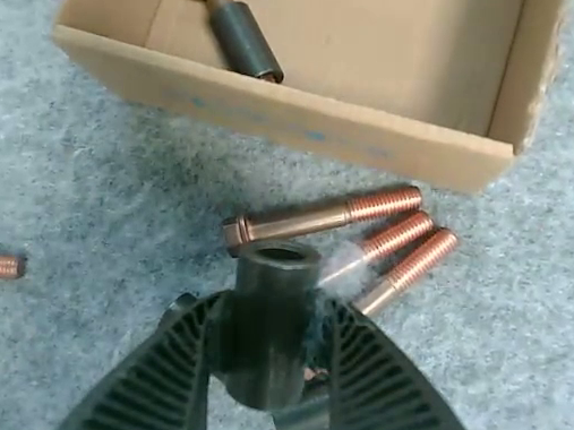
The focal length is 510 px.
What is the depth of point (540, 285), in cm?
18.4
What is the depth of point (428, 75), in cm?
19.9
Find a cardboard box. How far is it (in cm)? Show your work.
Pixel: (298, 122)
Edge pixels: (80, 63), (551, 63)
Size in the image = 551 - 80 = 471 px
Actual size ≈ 15.3 cm
Distance from the camera = focal length * actual size / size in the image = 510 * 15.3 / 471 = 16.6 cm
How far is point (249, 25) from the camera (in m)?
0.198
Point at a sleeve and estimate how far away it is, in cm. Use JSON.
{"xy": [276, 268], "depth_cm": 11.1}
